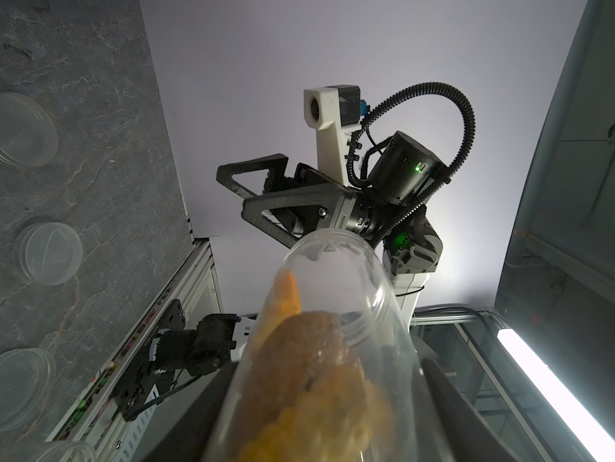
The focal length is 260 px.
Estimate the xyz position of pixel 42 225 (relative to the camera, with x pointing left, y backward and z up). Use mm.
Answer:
(270, -280, 5)

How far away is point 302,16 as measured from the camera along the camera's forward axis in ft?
1.753

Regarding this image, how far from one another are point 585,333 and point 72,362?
298.0 centimetres

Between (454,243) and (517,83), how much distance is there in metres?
0.407

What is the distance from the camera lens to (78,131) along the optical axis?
0.336 meters

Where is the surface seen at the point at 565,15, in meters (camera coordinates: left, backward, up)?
(-0.573, -0.537, 0.447)

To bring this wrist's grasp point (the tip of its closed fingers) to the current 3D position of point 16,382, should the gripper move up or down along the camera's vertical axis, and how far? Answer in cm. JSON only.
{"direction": "down", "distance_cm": 8.6}

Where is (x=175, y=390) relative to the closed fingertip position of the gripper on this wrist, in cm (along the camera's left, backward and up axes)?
(23.1, -36.4, -20.7)

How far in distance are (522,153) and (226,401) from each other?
87.1cm

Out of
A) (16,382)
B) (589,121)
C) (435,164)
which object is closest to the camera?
(435,164)

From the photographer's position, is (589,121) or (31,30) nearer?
(31,30)

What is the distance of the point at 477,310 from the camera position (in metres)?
0.833

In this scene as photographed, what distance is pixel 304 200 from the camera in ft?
0.645

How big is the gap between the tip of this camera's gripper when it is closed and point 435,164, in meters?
0.219

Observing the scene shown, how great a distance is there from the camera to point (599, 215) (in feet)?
6.129

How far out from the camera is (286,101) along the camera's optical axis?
59.8 centimetres

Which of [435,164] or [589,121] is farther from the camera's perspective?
[589,121]

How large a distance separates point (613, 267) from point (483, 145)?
1.878m

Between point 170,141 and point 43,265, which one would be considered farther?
point 170,141

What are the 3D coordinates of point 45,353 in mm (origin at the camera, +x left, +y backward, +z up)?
(271, -286, -119)

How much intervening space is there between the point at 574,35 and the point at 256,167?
0.809 m

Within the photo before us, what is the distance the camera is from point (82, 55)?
13.55 inches

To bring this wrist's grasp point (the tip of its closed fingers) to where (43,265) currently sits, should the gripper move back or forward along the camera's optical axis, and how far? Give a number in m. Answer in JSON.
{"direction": "forward", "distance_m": 0.182}

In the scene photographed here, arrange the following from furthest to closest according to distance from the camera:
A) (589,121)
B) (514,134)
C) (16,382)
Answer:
(589,121) > (514,134) > (16,382)

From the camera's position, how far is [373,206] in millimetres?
267

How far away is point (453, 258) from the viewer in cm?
77.2

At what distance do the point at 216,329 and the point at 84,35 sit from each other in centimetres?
43.1
